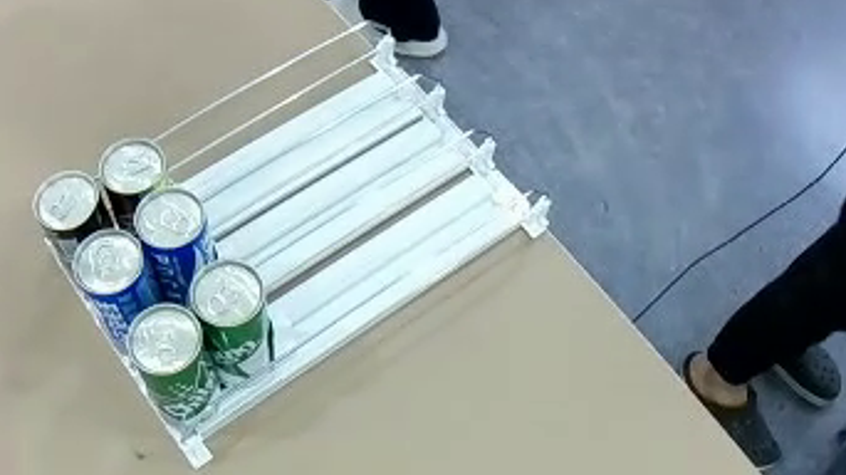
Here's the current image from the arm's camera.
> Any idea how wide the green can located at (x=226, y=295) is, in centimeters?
4.6 cm
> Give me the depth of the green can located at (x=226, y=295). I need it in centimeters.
60.5 cm
